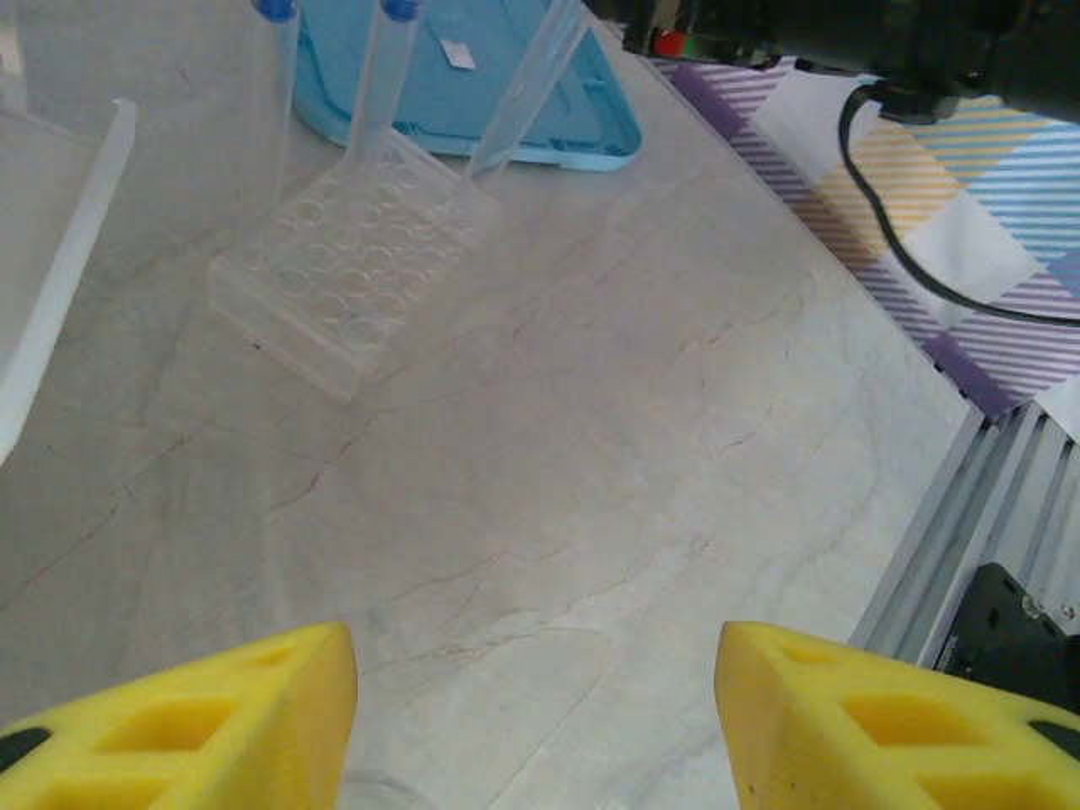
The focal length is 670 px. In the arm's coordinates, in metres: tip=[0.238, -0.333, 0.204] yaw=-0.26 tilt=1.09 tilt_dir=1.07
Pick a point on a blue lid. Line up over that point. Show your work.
Blue lid: pixel (586, 127)
Where the gripper would land: (319, 767)
Gap right in the image ≈ 0.115 m
Gap up in the image ≈ 0.403 m
Image right, in the arm's axes = (cos(yaw), sin(yaw)) = (cos(-0.26), sin(-0.26)) = (0.966, -0.257)
Image up, in the arm's axes = (-sin(yaw), cos(yaw)) = (0.257, 0.966)
Move = gap right × image right + gap up × image up = 0.115 × (0.966, -0.257) + 0.403 × (0.257, 0.966) = (0.215, 0.360) m
Target = tip + move = (0.238, -0.333) + (0.215, 0.360) = (0.453, 0.027) m
Distance to move = √(0.215² + 0.360²) = 0.419 m
Lined up before moving (within 0.02 m)? 0.419 ≥ 0.02, so no
